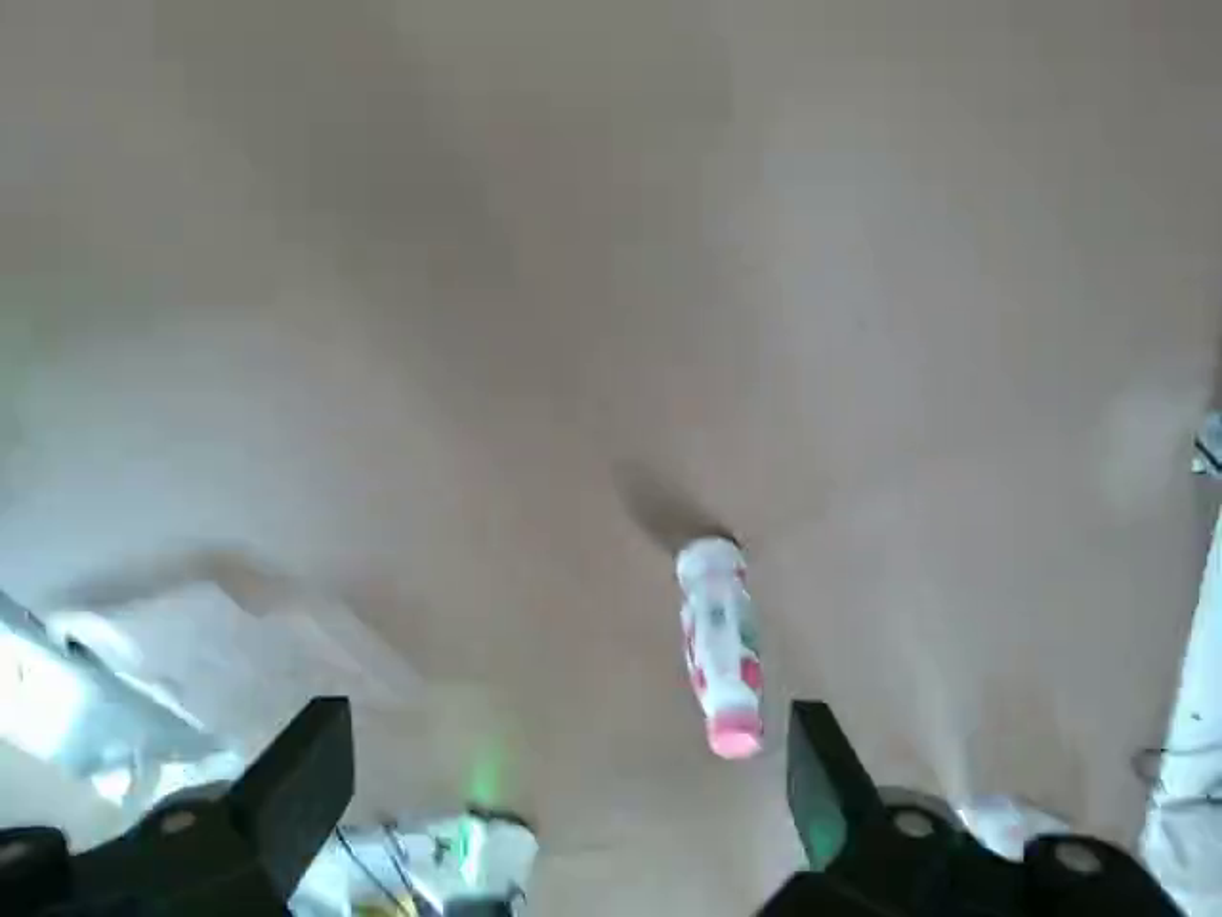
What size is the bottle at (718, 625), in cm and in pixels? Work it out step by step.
Actual size ≈ 20.3 cm
Opposite edges: (707, 537), (735, 757)
Size in pixels = √((735 - 707)² + (757 - 537)²) = 222 px
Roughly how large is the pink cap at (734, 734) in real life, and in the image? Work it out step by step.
Actual size ≈ 4.2 cm
Opposite edges: (707, 734), (760, 734)
Size in pixels = 760 - 707 = 53 px
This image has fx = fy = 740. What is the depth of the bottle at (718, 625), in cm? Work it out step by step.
Depth = focal length · actual size / size in pixels = 740 · 20.3 / 222 = 67.7 cm
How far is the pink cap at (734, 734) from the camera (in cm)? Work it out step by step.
Depth = focal length · actual size / size in pixels = 740 · 4.2 / 53 = 58.6 cm
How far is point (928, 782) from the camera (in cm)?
110.0
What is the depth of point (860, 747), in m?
1.02
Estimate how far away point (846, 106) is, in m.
0.46
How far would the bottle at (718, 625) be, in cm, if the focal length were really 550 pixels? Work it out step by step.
Depth = focal length · actual size / size in pixels = 550 · 20.3 / 222 = 50.3 cm
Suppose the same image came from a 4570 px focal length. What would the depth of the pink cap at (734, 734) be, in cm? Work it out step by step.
Depth = focal length · actual size / size in pixels = 4570 · 4.2 / 53 = 362.2 cm
